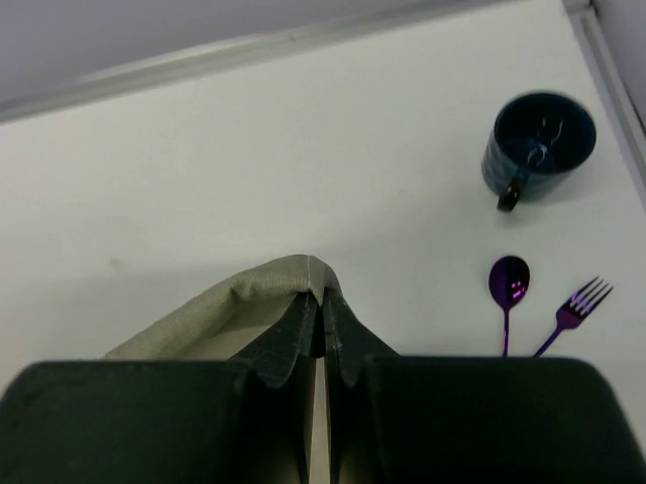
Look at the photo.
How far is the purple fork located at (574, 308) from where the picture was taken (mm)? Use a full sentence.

The purple fork located at (574, 308) lies at roughly 397 millimeters from the camera.

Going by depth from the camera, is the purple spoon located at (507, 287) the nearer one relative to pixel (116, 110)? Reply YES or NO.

YES

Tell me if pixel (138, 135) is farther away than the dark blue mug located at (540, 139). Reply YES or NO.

YES

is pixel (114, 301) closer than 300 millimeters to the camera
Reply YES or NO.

NO

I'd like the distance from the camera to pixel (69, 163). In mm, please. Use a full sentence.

The distance from the camera to pixel (69, 163) is 559 millimeters.

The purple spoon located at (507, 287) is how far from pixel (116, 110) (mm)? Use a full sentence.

The real-world distance between pixel (116, 110) and the purple spoon located at (507, 287) is approximately 565 millimeters.

